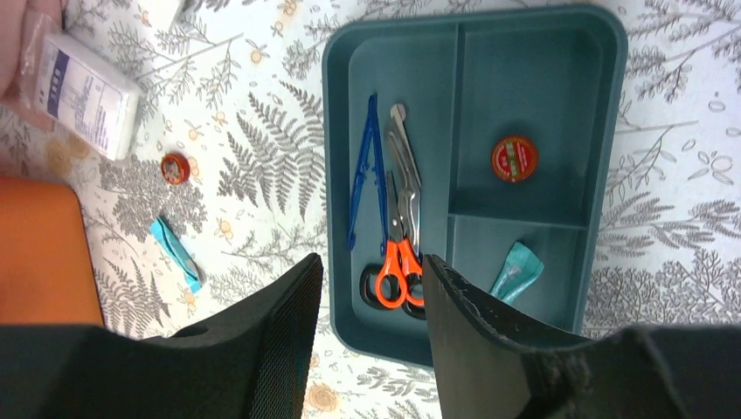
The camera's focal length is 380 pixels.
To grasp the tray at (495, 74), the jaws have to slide right.
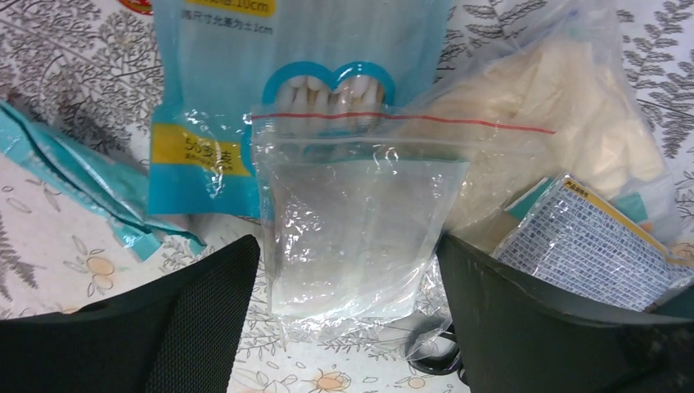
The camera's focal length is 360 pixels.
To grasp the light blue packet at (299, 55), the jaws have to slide left.
